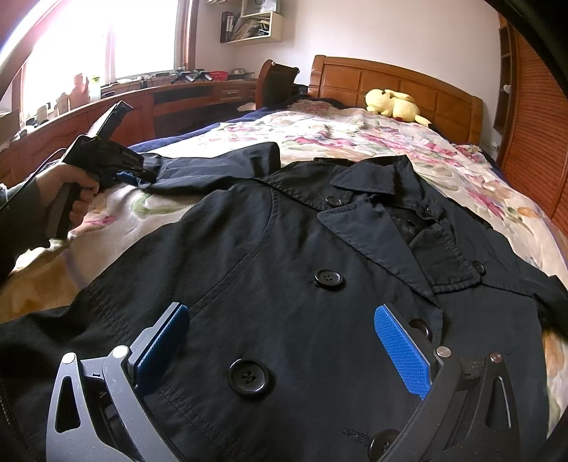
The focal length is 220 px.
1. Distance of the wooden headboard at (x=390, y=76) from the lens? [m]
1.23 meters.
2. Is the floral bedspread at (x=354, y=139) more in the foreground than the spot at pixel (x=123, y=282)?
No.
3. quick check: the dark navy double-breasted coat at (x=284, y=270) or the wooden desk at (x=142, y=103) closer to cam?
The dark navy double-breasted coat.
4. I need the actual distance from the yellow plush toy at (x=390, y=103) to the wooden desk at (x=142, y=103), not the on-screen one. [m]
1.53 meters.
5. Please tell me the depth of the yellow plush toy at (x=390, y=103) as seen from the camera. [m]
1.20 meters.
